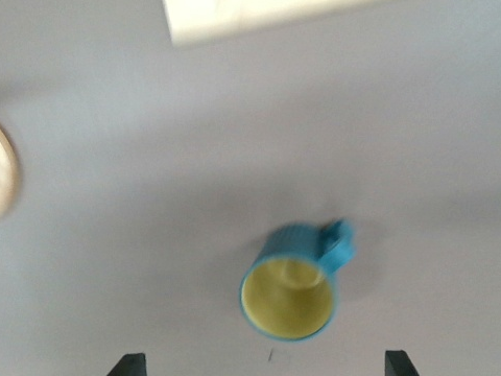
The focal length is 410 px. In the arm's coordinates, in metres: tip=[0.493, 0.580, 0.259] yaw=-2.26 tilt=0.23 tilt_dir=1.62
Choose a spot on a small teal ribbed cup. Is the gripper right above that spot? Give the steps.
Small teal ribbed cup: pixel (293, 289)
Going straight down, the gripper lands at: (321, 204)
Offset right in the picture ≈ -0.024 m
Offset up in the picture ≈ -0.082 m
Picture right, in the arm's axes = (cos(yaw), sin(yaw)) = (cos(-2.26), sin(-2.26)) = (-0.636, -0.772)
Picture up, in the arm's axes = (-sin(yaw), cos(yaw)) = (0.772, -0.636)
Move = offset right × picture right + offset up × picture up = -0.024 × (-0.636, -0.772) + (-0.082) × (0.772, -0.636) = (-0.048, 0.071) m
Target = tip + move = (0.493, 0.580) + (-0.048, 0.071) = (0.445, 0.651) m
Distance to move = √((-0.048)² + 0.071²) = 0.086 m
Lined up (within 0.02 m)? 0.086 ≥ 0.02, so no
